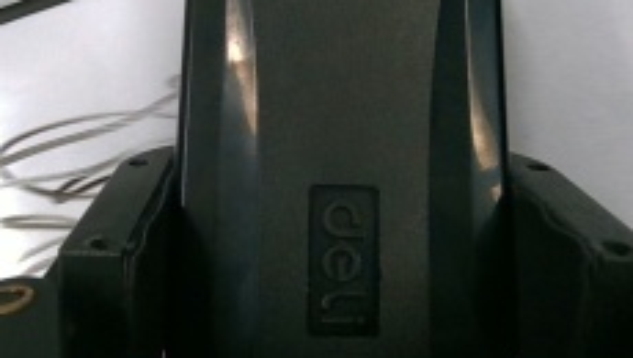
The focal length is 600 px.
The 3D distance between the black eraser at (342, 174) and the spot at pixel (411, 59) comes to 1.8 centimetres.
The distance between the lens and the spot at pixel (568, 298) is 6.7 centimetres.
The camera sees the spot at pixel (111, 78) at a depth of 11.5 centimetres.
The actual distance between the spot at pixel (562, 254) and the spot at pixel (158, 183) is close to 5.0 centimetres.
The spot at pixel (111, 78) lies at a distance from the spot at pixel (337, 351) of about 7.2 centimetres.
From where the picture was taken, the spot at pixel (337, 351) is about 7.4 centimetres away.
